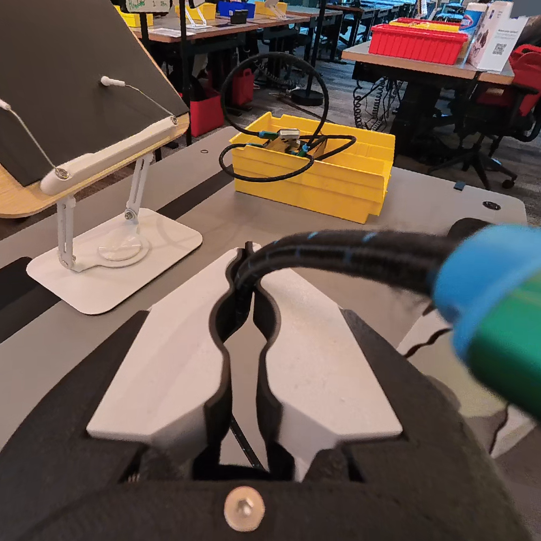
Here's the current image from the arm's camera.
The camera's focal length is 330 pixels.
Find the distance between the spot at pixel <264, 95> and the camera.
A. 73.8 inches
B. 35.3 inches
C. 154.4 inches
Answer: C.
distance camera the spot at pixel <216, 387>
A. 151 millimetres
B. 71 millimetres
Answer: B.
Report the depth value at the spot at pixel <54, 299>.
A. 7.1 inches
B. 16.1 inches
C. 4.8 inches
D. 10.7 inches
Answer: B.
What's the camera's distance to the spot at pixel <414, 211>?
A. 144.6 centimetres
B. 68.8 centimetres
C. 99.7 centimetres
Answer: B.
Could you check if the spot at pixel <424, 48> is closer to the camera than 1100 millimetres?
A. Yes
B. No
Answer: B.
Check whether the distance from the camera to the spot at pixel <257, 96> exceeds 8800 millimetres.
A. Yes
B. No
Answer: B.
